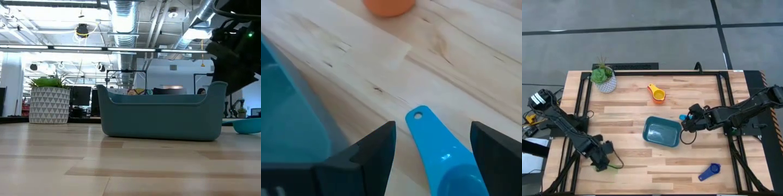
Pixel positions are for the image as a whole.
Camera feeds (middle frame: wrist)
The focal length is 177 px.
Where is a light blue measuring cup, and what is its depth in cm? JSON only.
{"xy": [443, 155], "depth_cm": 16.6}
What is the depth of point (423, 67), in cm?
22.2
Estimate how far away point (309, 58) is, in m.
0.23
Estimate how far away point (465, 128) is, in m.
0.20
